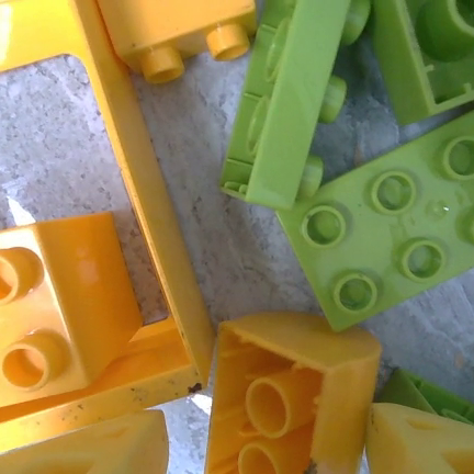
> To guard the orange brick seen at 23,312 against a sideways collision with the orange lego seen at 294,381, on which side of the orange brick seen at 23,312 should a bumper go, left or right? Return JSON.
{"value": "right"}
> If I poke the right side of the orange lego seen at 294,381, as seen in the image, does it move closer to the orange brick seen at 23,312? Return JSON.
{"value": "yes"}
